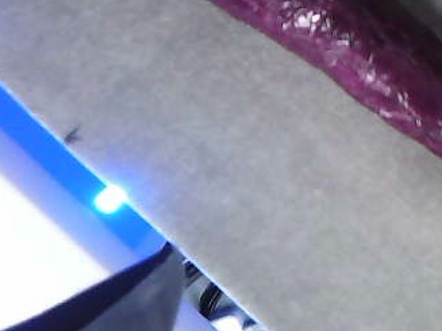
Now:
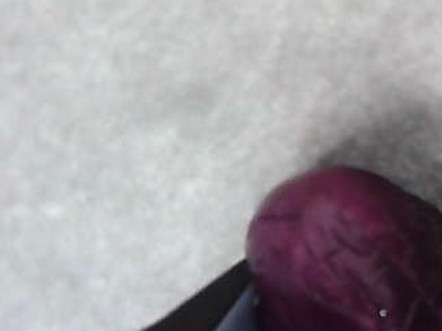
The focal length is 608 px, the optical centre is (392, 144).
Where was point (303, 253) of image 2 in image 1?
out of view
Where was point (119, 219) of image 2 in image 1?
out of view
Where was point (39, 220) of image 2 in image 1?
out of view
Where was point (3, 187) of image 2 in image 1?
out of view
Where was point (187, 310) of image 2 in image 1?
on the gripper
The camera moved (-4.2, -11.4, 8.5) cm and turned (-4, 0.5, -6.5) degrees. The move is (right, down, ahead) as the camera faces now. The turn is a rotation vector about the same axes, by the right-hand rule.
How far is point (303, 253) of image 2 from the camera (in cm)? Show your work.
Match in image 1: out of view, so can't triangulate
Estimated depth ≈ 10.1 cm
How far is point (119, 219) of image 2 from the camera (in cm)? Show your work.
Match in image 1: out of view, so can't triangulate
Estimated depth ≈ 14.0 cm
